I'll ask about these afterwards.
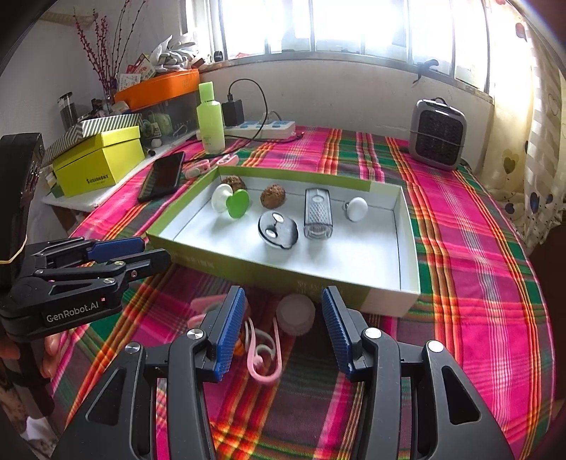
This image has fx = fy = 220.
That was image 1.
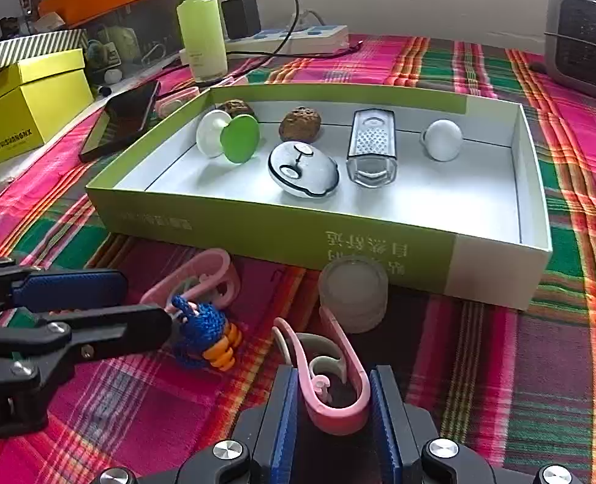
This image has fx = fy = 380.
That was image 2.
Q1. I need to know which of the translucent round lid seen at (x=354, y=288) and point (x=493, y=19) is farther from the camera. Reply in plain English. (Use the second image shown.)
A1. My answer is point (x=493, y=19).

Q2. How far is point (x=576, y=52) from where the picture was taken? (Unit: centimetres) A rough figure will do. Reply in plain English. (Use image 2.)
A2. I'd say 29 centimeters.

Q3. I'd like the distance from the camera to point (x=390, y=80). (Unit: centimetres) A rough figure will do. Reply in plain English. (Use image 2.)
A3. Roughly 33 centimeters from the viewpoint.

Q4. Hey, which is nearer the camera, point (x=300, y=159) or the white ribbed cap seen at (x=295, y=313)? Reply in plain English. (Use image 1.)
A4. The white ribbed cap seen at (x=295, y=313), it seems.

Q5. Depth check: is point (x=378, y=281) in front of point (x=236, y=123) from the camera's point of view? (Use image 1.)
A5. Yes.

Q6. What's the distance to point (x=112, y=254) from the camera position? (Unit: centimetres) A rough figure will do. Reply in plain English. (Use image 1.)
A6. Depth: 15 centimeters.

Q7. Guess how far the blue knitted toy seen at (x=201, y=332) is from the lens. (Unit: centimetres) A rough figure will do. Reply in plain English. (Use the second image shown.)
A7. Roughly 13 centimeters.

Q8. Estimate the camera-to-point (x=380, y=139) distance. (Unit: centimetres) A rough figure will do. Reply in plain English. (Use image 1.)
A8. The camera is 45 centimeters from point (x=380, y=139).

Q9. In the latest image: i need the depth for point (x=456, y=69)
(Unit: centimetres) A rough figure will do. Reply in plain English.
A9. I'd estimate 37 centimeters.

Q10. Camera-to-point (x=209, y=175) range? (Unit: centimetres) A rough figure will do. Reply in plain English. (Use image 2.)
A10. Looks like 25 centimeters.

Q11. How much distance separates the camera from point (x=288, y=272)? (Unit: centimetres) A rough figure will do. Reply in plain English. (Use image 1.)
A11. 15 centimeters or so.

